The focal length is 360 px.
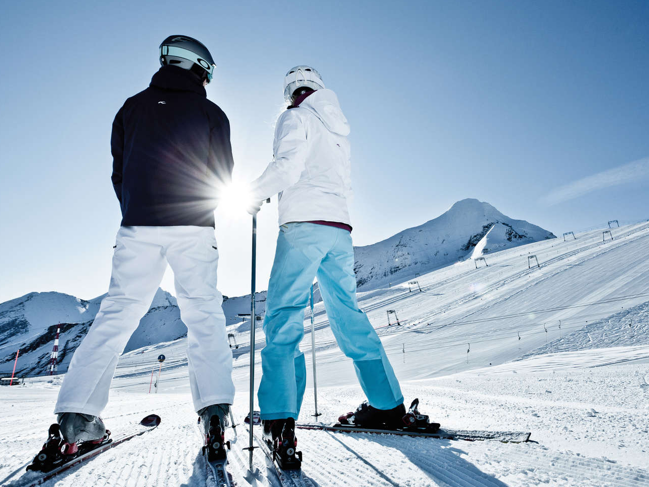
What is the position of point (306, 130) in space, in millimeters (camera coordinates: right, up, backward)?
(-113, 696, -2194)

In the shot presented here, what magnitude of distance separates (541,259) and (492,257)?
474 inches

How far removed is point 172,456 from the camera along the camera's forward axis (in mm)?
1627

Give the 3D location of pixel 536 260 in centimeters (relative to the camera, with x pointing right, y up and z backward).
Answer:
(1735, -143, -2953)

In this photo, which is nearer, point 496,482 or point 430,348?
point 496,482

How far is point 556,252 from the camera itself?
107ft

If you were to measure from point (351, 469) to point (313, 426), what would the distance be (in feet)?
2.82

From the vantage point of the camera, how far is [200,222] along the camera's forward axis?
1904 mm

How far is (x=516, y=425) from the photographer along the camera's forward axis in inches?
82.0

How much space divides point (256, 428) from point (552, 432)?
1.68 meters

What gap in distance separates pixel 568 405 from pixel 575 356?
13.8 feet

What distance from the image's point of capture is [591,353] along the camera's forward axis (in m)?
5.70

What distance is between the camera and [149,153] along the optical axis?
1.92m

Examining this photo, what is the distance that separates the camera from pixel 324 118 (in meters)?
2.33

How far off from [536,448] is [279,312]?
4.40ft

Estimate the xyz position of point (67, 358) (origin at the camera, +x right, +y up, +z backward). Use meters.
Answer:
(-53.36, -23.94, -72.72)

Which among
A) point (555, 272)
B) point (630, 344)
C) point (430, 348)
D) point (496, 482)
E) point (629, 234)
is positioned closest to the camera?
point (496, 482)

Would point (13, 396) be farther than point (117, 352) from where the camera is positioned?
Yes

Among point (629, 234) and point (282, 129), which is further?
point (629, 234)

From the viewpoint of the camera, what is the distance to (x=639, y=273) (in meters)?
18.3

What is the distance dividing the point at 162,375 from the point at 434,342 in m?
15.8

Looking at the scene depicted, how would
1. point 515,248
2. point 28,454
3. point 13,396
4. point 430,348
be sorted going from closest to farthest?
1. point 28,454
2. point 13,396
3. point 430,348
4. point 515,248

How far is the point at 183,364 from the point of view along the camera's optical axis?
24152 mm
